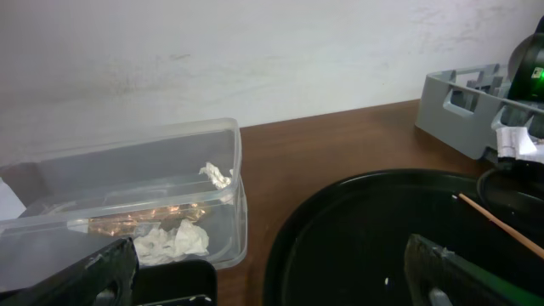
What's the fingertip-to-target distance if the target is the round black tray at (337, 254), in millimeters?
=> 230 mm.
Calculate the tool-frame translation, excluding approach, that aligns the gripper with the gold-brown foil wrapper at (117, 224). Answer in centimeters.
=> 18.4 cm left; 14.7 cm down.
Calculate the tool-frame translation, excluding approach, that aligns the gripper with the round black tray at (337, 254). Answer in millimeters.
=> 71 mm right; 159 mm down.
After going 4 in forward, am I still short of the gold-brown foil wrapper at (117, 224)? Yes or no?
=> Yes.
